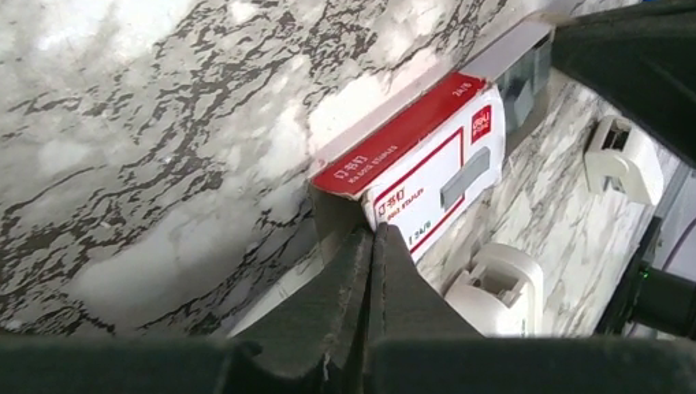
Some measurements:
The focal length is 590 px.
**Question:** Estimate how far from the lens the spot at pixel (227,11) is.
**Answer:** 0.112 m

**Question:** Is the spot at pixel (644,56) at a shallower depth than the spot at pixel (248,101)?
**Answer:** Nope

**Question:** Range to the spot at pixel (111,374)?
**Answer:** 0.034 m

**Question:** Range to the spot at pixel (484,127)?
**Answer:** 0.176 m

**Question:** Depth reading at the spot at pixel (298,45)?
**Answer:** 0.129 m

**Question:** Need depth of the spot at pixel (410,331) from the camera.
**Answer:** 0.082 m

